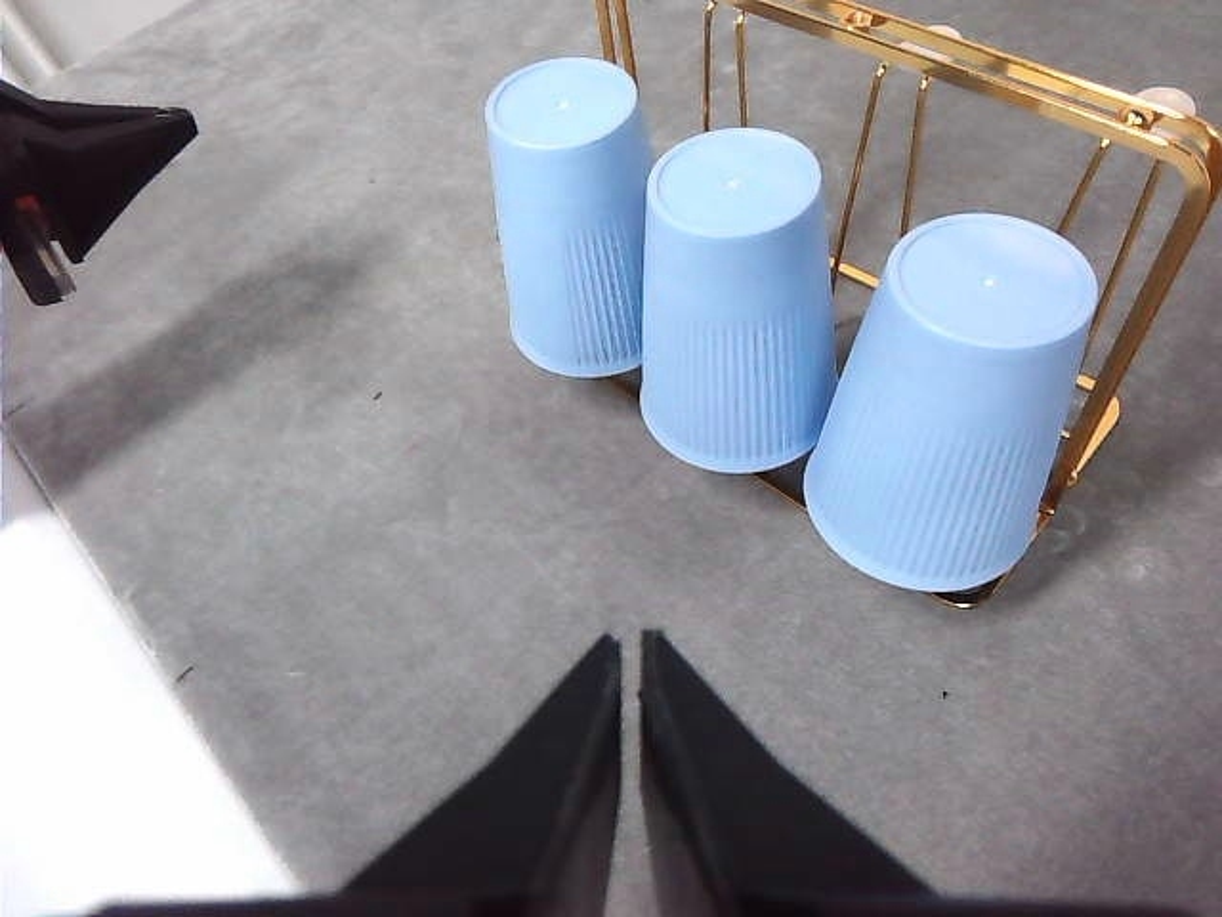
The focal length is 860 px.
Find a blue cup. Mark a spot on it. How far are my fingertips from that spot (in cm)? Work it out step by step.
Where the fingertips would meet: at (633, 662), depth ≈ 12.3 cm
Blue cup: at (566, 125), depth ≈ 30.7 cm
Forward = object depth − fingertip depth = 30.7 − 12.3 = 18.4 cm
Right of the fingertips ≈ -2.2 cm
Down from the fingertips ≈ -14.7 cm
Total distance = √(forward² + right² + down²) = √(18.4² + (-2.2)² + (-14.7)²) = 23.7 cm
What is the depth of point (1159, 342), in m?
0.394
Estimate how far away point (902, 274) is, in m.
0.244
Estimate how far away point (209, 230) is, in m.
0.546
